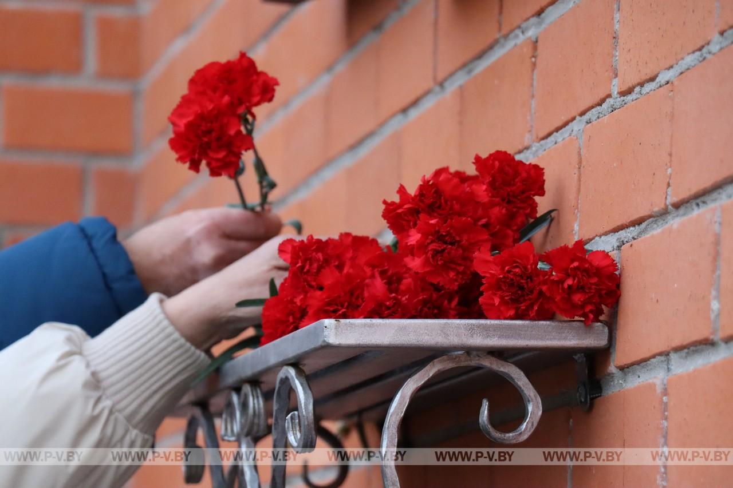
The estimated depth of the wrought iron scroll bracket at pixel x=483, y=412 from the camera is 110.4 cm.
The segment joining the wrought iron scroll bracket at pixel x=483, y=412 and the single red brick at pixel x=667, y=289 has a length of 15.8 cm.
